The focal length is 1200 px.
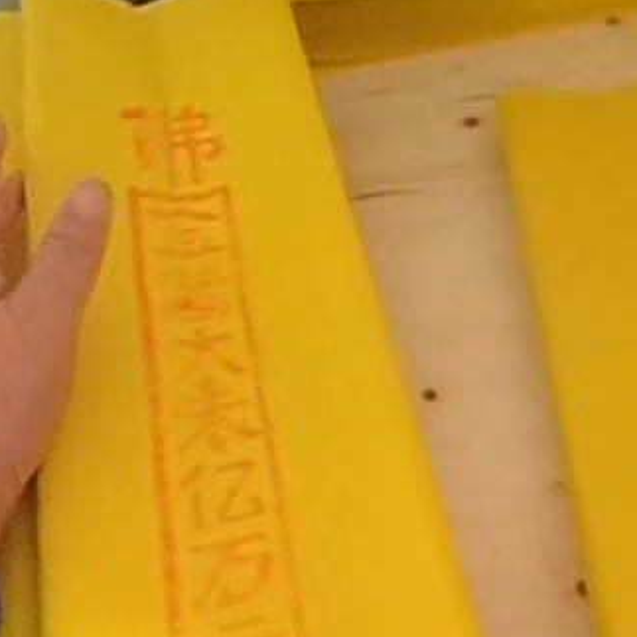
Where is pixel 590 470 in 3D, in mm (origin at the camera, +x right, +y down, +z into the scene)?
(104, 58, 452)

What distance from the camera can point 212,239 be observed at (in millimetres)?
454

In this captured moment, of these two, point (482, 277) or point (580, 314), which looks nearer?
point (580, 314)

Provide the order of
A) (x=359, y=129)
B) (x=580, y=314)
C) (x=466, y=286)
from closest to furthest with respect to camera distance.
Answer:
(x=580, y=314)
(x=466, y=286)
(x=359, y=129)

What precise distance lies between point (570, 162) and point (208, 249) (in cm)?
18.5

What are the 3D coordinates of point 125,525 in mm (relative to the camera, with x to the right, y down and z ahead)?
(-60, 65, 377)

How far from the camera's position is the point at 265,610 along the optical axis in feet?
1.183

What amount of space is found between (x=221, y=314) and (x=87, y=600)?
0.116 m

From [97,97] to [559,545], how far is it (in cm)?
25.7

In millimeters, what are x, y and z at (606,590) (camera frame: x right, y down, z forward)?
(103, 97, 423)

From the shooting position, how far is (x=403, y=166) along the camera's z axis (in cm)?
60.3

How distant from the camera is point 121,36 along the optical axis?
51.0 cm

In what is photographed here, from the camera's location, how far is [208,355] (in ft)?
1.376

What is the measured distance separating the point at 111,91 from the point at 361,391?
180 millimetres

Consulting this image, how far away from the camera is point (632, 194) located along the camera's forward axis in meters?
0.527

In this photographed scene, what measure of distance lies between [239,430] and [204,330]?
0.043 meters

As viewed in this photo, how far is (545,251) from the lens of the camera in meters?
0.516

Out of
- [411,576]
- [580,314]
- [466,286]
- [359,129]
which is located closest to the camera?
[411,576]

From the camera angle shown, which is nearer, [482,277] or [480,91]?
[482,277]

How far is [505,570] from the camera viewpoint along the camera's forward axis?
1.535 feet

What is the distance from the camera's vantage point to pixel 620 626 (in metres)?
0.412

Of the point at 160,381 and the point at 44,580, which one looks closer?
the point at 44,580

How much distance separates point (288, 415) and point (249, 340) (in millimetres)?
38
